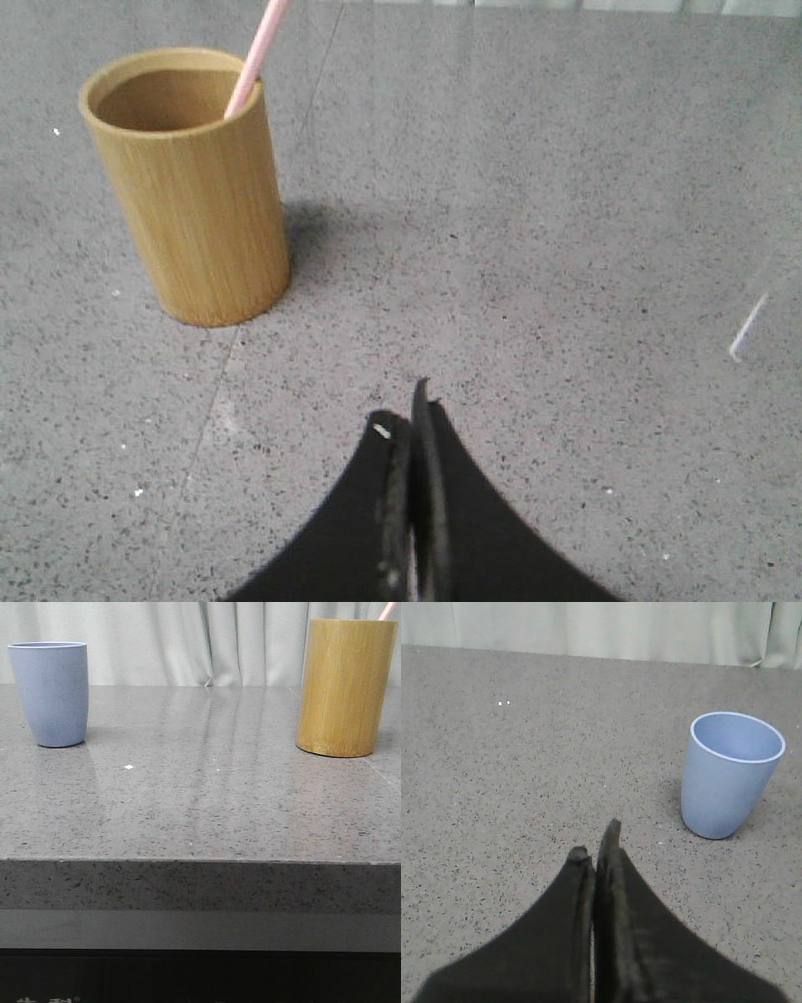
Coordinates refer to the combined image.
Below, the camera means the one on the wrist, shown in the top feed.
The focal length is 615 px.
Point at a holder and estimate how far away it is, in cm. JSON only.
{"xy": [194, 188], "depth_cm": 28.8}
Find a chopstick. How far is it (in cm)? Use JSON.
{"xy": [257, 56], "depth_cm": 29.0}
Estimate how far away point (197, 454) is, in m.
0.306
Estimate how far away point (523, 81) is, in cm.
55.6
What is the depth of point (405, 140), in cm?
49.2
